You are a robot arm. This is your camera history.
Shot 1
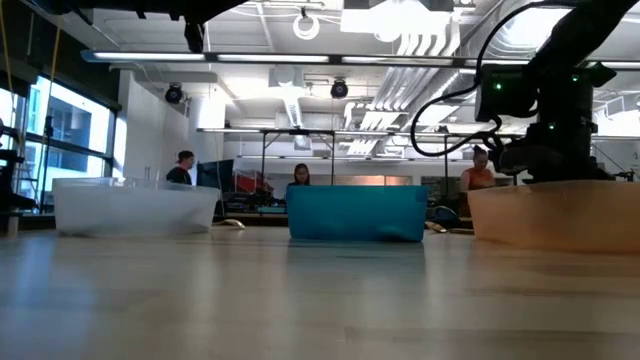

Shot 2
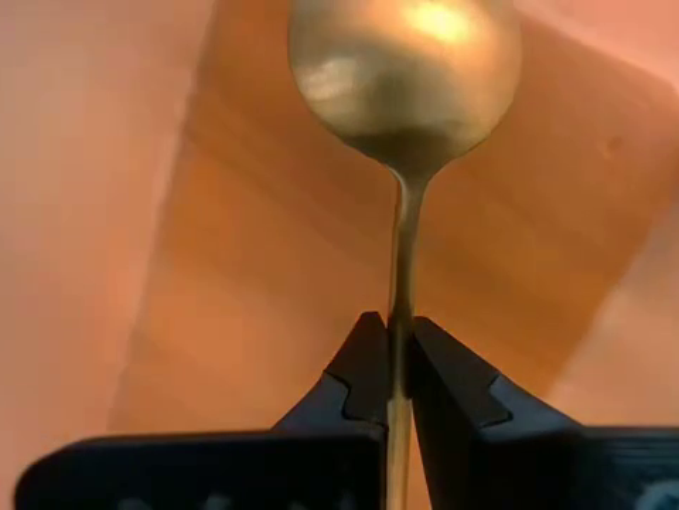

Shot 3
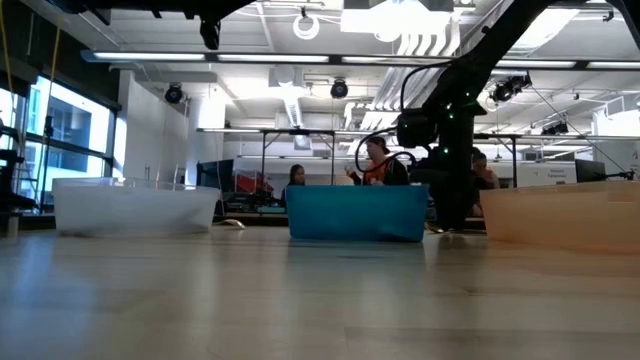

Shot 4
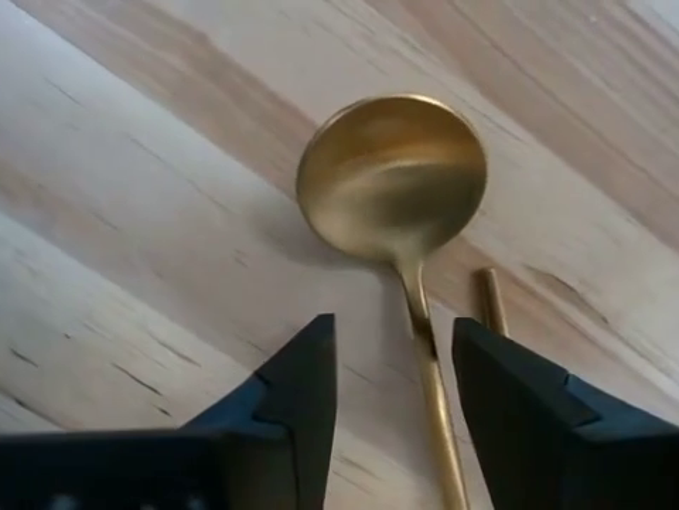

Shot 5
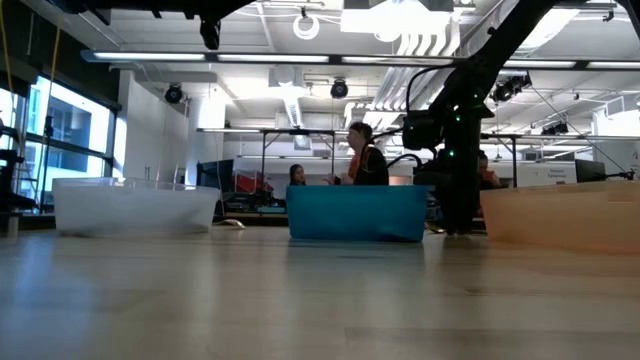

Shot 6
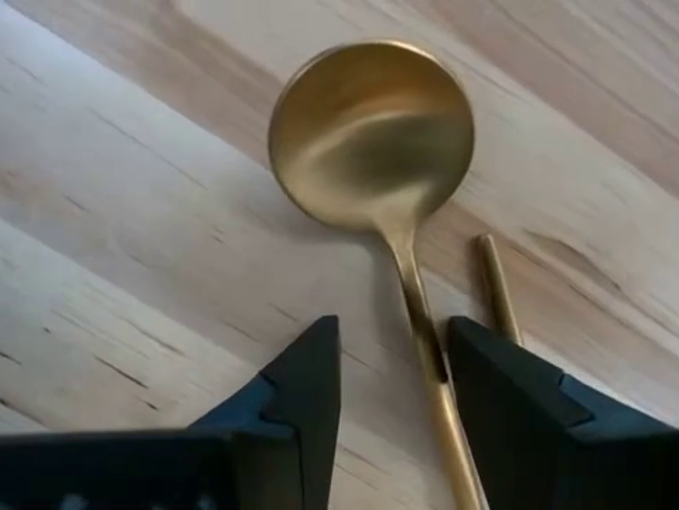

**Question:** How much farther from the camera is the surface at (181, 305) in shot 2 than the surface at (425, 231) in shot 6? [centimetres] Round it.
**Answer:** 3

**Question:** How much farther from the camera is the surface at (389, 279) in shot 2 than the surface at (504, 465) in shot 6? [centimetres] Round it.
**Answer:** 4

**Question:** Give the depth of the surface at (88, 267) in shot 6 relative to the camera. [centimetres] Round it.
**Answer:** 10

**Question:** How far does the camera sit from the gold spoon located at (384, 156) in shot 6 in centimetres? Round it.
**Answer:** 8

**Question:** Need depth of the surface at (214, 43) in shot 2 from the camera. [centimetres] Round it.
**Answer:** 10

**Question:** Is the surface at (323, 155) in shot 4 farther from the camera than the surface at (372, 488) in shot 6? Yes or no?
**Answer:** No.

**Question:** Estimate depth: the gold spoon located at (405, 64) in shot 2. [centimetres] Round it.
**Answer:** 8

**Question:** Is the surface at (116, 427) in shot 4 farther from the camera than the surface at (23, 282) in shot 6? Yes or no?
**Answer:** Yes.

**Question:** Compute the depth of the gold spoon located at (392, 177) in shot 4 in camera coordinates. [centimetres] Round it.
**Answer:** 9

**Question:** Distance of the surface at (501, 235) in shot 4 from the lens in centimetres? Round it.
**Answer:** 11

